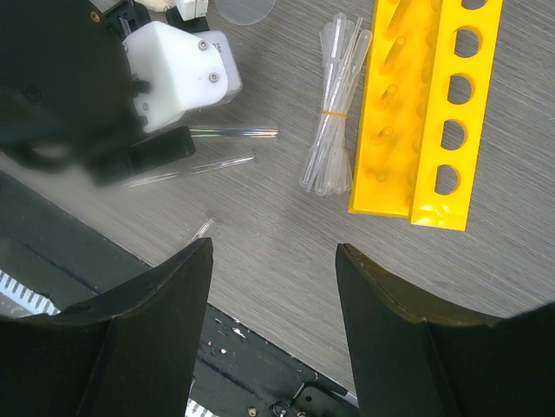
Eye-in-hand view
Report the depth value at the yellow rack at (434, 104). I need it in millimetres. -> 236
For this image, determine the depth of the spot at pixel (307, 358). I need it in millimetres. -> 357
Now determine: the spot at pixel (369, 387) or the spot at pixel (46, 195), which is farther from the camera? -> spot at pixel (46, 195)
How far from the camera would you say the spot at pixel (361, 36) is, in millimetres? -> 302
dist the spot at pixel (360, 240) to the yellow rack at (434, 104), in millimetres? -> 150
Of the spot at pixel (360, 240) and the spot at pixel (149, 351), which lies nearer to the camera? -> spot at pixel (149, 351)
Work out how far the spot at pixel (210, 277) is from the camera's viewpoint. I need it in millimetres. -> 146
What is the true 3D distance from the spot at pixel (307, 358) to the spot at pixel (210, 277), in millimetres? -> 255
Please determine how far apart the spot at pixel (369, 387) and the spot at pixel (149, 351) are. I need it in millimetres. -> 60
